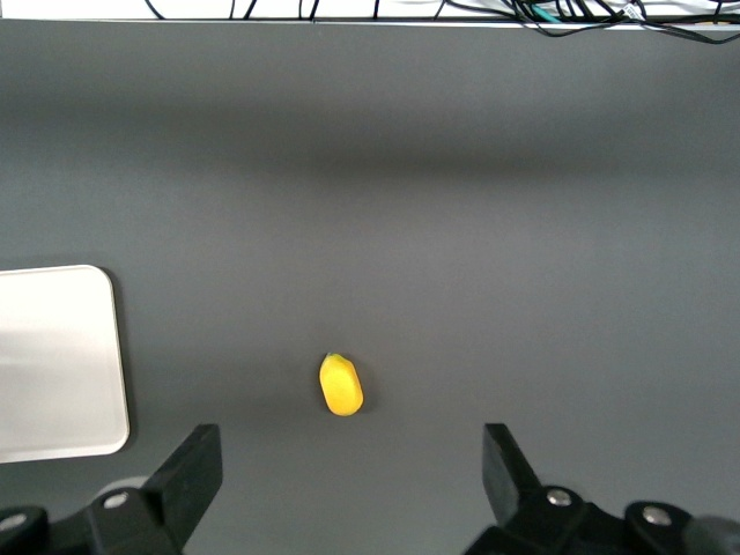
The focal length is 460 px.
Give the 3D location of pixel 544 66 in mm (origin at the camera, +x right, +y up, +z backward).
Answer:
(208, 259, -574)

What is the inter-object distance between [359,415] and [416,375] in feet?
0.32

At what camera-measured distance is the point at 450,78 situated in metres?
0.58

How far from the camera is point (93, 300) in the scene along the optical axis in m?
0.60

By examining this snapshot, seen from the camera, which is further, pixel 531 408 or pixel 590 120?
pixel 531 408

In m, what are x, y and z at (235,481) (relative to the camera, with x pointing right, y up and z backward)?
(-0.201, -0.295, -0.654)

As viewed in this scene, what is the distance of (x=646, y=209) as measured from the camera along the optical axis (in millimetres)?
593

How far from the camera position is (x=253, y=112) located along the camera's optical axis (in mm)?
581

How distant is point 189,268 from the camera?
601mm

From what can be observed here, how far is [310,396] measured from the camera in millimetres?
619

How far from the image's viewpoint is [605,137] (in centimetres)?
58.3

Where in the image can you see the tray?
[68,357]

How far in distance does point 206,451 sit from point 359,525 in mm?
596

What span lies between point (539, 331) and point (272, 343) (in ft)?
1.17

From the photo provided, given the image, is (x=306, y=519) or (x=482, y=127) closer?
(x=482, y=127)

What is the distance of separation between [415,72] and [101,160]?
16.28 inches

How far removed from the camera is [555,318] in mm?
607

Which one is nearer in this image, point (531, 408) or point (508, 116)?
point (508, 116)
